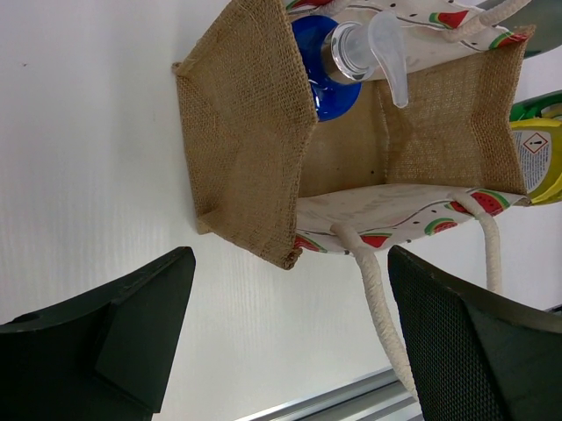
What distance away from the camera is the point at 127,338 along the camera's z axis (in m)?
0.09

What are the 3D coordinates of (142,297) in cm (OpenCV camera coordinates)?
(-4.2, 2.5, 10.0)

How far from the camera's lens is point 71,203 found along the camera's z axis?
24.6 cm

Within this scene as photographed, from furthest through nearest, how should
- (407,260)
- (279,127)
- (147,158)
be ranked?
(147,158) → (279,127) → (407,260)

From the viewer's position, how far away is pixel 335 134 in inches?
13.66

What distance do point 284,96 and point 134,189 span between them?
0.519 feet

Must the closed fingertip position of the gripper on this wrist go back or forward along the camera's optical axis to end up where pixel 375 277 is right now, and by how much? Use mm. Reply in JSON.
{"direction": "forward", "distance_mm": 28}

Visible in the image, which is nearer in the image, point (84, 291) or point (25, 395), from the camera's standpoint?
point (25, 395)

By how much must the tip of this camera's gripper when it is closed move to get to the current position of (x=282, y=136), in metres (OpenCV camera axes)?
(-0.003, -0.058, 0.031)

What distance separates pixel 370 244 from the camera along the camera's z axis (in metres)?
0.20

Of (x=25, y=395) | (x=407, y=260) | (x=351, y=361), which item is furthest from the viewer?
(x=351, y=361)

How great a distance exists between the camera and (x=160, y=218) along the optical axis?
276mm

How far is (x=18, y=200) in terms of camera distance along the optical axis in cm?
23.0

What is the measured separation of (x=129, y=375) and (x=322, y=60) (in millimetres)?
151

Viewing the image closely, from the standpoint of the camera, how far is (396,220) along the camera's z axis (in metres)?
0.24

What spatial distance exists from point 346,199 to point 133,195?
0.18 meters

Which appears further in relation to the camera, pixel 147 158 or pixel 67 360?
pixel 147 158

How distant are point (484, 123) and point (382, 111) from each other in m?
0.12

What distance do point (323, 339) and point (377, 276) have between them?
0.700 ft

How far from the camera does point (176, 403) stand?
0.29 meters

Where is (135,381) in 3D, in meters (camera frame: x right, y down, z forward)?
(-0.042, 0.048, 0.096)

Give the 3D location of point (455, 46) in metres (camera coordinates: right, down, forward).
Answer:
(0.126, -0.123, 0.253)

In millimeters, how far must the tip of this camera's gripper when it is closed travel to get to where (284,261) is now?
9

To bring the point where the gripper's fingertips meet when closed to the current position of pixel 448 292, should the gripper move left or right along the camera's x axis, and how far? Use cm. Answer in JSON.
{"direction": "right", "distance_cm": 4.3}

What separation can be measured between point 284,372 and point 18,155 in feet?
0.96

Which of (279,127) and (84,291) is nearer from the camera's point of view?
(279,127)

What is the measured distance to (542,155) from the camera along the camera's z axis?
13.23 inches
